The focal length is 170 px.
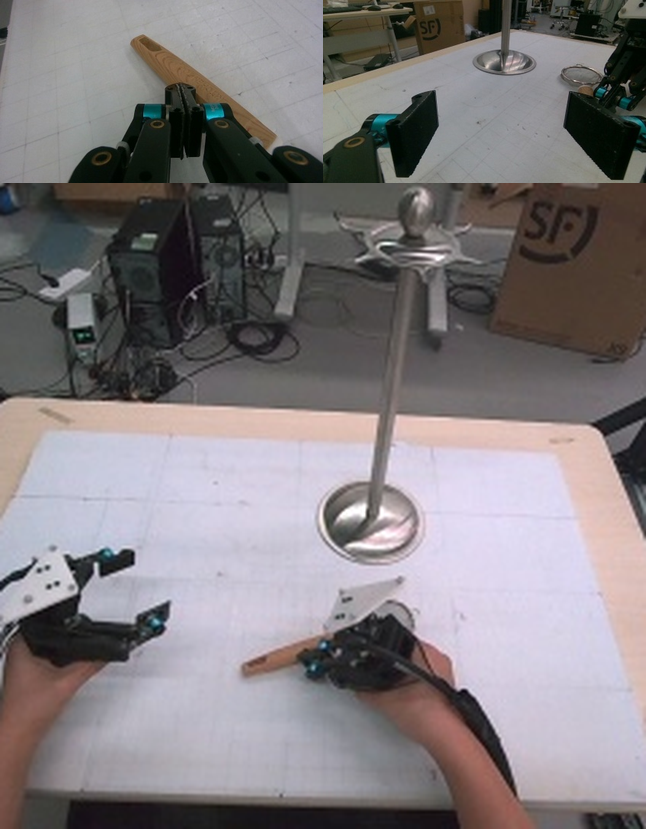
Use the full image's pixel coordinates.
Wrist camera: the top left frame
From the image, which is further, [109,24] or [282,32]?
[109,24]

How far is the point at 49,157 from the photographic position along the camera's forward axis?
11.1cm

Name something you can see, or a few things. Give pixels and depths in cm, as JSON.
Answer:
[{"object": "handle", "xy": [171, 64], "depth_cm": 11.0}]

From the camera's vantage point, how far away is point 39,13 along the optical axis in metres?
0.190

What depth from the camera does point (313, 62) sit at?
0.407 feet

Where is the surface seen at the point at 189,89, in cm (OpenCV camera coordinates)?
(1.6, -0.1, 9.2)

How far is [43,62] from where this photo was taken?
15.3 centimetres

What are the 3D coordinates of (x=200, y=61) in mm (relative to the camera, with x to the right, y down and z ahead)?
(32, -24, 135)

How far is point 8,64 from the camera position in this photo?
0.156 m

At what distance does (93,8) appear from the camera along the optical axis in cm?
18.3

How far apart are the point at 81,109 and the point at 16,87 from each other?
69mm

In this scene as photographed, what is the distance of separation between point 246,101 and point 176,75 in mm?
54

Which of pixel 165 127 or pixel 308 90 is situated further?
pixel 308 90

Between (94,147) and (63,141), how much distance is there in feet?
0.080

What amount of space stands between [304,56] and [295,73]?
20 millimetres

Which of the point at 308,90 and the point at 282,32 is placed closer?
the point at 308,90

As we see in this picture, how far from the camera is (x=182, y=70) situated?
0.107 meters

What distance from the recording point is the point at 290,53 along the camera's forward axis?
0.425ft
